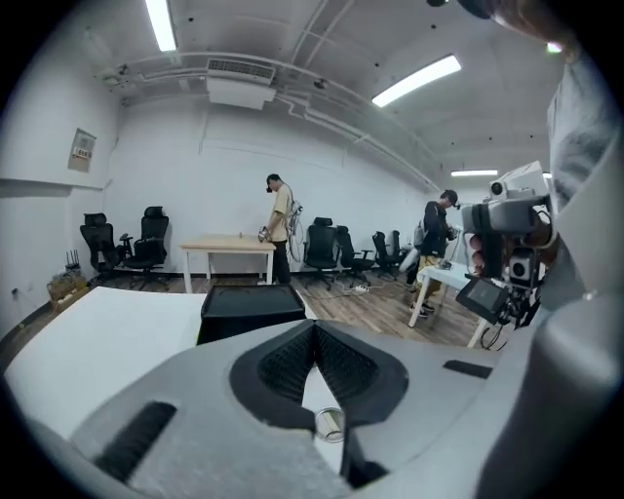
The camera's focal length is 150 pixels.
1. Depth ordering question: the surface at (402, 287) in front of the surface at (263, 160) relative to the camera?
nope
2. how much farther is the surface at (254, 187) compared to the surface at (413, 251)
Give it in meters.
0.47 metres
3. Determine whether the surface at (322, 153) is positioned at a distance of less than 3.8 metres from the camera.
yep
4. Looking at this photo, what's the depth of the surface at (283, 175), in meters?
2.35 metres
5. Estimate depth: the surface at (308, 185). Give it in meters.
2.57 metres
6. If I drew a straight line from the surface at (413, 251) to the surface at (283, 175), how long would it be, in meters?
2.34 metres
